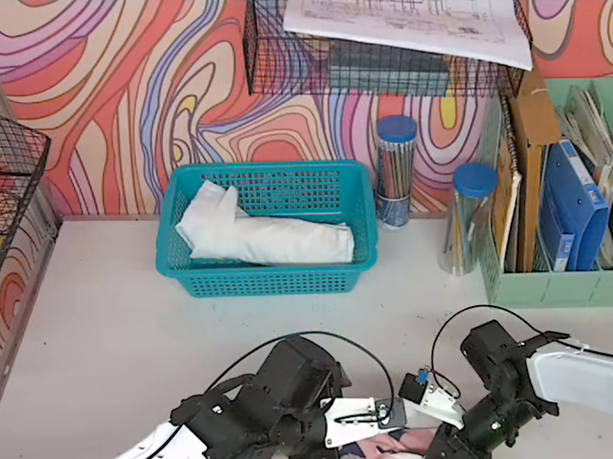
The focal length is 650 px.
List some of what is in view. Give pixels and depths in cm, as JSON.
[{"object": "white folded cloth", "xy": [215, 225], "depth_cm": 111.9}, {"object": "stack of worn papers", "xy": [598, 140], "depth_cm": 97.0}, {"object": "blue binder folder", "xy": [575, 210], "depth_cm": 96.9}, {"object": "teal plastic basket", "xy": [343, 191], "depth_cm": 118.8}, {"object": "blue lid pencil tube", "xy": [395, 159], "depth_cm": 110.9}, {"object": "blue lid straw tube", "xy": [467, 209], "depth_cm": 104.5}]
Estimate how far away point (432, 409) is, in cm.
83.3
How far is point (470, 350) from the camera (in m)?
0.85
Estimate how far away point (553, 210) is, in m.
1.01
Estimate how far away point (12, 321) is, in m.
1.13
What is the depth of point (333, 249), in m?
1.08
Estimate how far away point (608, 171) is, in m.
0.96
